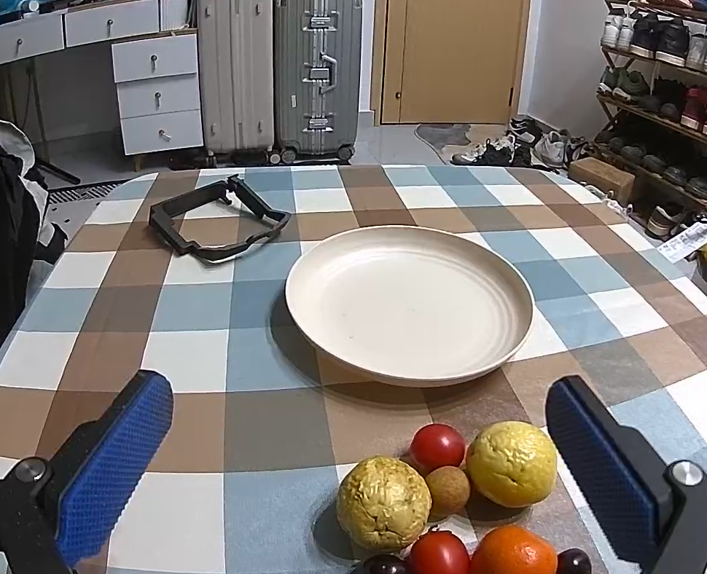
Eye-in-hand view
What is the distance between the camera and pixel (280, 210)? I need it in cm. About 52.0 centimeters from the camera.
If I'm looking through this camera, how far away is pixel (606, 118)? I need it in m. 1.919 meters or so.
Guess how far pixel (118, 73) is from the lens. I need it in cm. It's about 146.0 centimeters away.
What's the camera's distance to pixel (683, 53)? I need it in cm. Depth: 111.3 centimeters.
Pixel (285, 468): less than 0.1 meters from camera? no
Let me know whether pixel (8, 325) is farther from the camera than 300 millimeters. yes
